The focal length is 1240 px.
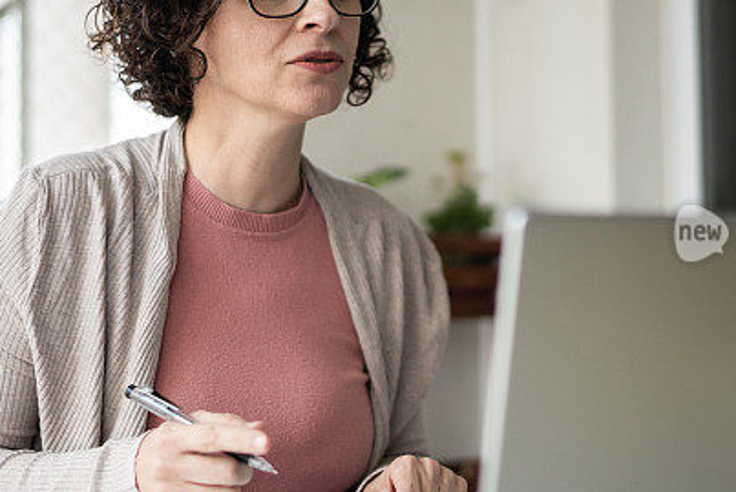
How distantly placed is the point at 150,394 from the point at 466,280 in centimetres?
179

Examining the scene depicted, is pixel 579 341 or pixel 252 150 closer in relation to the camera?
pixel 579 341

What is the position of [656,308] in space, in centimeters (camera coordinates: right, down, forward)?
(15, 3, 64)

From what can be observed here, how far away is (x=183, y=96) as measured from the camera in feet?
4.95

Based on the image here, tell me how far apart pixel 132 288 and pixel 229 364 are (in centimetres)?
13

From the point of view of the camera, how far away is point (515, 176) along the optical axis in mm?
3088

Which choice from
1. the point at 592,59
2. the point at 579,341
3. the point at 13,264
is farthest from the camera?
the point at 592,59

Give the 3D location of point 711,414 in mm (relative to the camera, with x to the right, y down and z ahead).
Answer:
(186, 91, 675)

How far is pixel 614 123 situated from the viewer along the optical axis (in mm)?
2838

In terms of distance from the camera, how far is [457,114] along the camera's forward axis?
315 centimetres

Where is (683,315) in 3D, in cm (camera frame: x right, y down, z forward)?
(17, 4, 66)

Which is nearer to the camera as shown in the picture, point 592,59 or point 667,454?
point 667,454

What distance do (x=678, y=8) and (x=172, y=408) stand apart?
2.11m

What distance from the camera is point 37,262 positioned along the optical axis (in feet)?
4.09

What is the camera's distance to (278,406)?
4.35 ft

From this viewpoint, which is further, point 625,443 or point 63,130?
point 63,130

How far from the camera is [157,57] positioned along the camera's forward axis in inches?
58.4

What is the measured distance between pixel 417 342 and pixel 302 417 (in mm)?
245

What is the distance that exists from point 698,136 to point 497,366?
238 cm

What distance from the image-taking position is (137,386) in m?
1.18

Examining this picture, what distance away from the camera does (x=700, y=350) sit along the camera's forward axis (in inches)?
26.2

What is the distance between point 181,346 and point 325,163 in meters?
1.67

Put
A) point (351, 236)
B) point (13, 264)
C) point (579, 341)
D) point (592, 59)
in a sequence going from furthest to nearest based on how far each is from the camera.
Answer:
point (592, 59) > point (351, 236) > point (13, 264) > point (579, 341)
